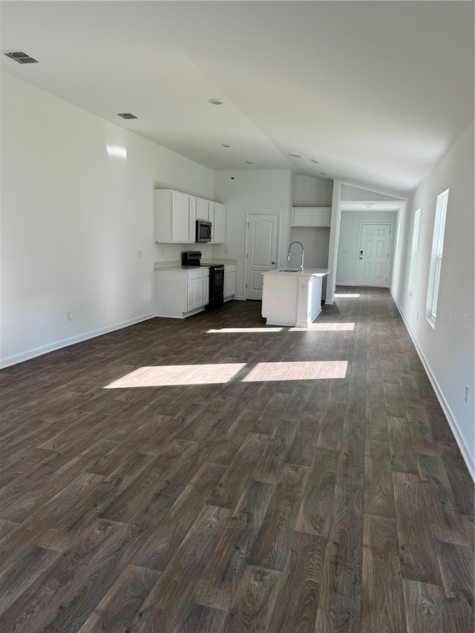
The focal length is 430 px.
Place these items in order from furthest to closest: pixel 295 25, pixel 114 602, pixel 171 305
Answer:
pixel 171 305 → pixel 295 25 → pixel 114 602

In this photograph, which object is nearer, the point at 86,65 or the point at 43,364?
the point at 86,65

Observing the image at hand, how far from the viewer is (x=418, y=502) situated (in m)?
2.37

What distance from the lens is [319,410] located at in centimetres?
362

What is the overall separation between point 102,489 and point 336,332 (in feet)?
16.3

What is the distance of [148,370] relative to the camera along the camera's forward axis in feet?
15.1

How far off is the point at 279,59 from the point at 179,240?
4.84 m

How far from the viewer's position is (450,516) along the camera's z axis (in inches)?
88.1

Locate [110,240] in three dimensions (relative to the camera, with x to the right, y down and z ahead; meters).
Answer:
(-1.80, -1.09, 6.15)

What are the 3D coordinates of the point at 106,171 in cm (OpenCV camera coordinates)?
(-179, -198, 592)

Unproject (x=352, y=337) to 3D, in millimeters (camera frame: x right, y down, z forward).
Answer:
(1720, 312, 6484)

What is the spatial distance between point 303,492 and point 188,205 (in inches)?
253

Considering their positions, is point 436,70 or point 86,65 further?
point 86,65

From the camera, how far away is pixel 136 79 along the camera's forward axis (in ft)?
13.5

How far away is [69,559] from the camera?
6.14ft

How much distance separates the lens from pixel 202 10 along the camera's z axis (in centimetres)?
257

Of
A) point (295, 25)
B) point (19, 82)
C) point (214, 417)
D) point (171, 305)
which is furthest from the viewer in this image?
point (171, 305)

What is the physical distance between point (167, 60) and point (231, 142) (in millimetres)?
3365

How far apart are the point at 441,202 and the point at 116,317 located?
4.63m

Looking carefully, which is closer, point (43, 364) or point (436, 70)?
point (436, 70)

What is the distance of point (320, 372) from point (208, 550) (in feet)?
9.56

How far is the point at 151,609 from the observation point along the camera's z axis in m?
1.63

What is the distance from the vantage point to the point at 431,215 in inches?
220
